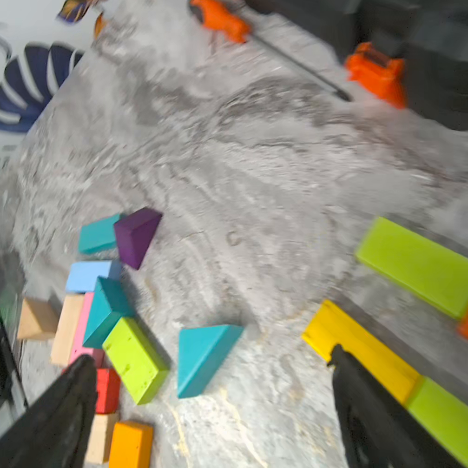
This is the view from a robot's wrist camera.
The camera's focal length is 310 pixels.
the yellow-green block seen at (142, 369) real-world length	2.4 in
object width the yellow-green block seen at (142, 369)	1.4 in
